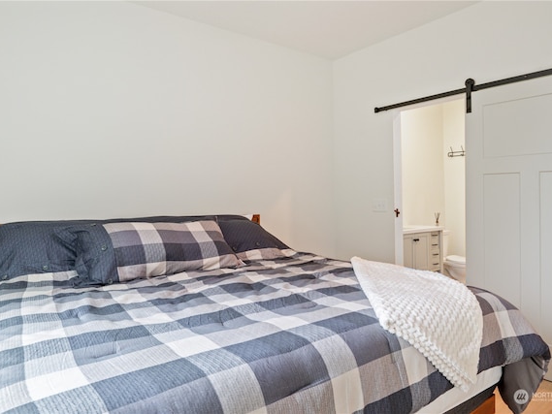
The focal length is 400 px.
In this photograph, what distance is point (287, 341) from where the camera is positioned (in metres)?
1.02

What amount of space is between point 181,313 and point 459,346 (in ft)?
2.97

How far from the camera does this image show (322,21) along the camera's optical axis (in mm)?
2924

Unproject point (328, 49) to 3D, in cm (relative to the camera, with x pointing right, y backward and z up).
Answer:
(46, -348, 138)

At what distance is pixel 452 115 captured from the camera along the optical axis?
4.63 metres

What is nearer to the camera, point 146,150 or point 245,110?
point 146,150

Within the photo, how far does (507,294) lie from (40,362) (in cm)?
265

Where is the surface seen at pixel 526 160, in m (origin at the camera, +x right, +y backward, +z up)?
(1.55, -2.46, 0.29)

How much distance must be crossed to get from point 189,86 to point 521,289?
2.61 meters

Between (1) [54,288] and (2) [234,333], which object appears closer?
(2) [234,333]

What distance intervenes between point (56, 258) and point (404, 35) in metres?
2.93

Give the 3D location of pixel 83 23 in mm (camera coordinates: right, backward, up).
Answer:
(-1182, -2430, 1128)

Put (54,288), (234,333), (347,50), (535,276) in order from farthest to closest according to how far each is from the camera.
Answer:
(347,50)
(535,276)
(54,288)
(234,333)

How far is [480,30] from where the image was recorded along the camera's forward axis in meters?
2.68

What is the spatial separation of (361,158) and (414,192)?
121cm

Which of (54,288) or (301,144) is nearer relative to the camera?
(54,288)

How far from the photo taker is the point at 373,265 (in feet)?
6.17

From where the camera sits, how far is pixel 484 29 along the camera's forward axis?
266cm

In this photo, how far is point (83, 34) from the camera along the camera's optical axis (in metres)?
2.43

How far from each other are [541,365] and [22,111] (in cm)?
283

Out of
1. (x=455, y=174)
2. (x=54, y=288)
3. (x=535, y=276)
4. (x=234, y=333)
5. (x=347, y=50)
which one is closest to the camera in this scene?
(x=234, y=333)

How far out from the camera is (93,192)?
248 cm

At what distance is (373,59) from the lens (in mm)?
3413
